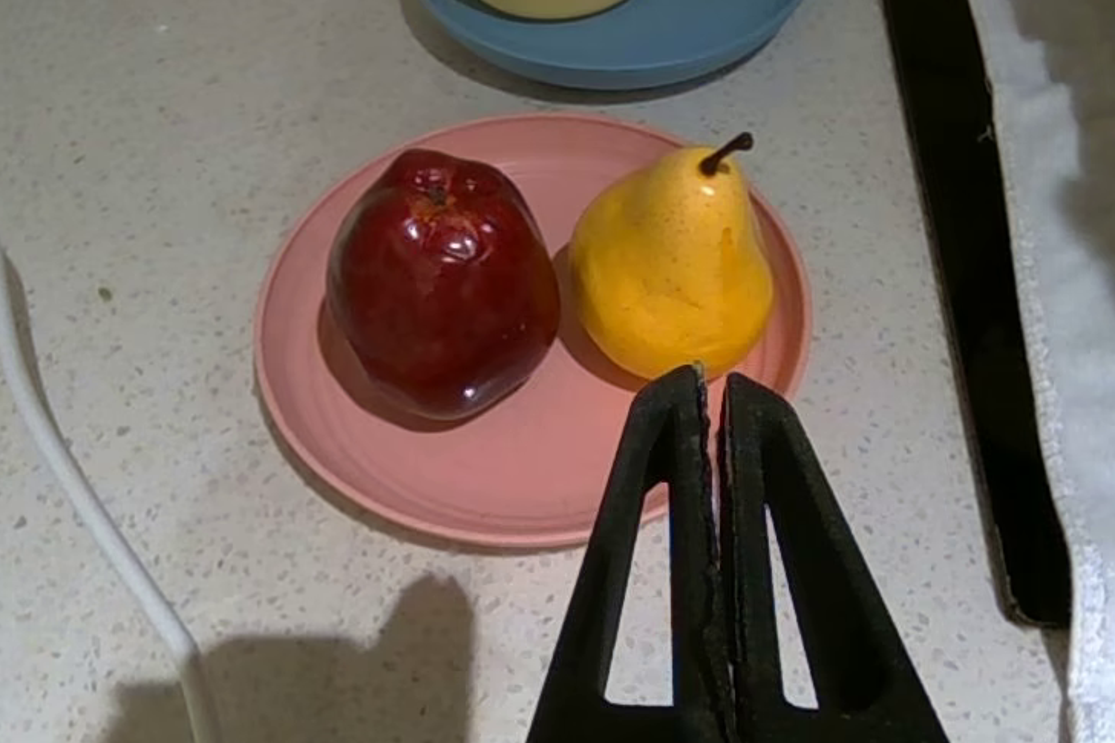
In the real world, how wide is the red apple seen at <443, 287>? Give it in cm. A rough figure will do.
8 centimetres
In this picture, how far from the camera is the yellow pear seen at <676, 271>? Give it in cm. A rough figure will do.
32 centimetres
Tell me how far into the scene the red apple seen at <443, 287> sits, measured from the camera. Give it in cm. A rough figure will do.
30 centimetres
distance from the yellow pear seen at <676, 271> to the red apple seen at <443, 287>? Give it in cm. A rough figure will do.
7 centimetres
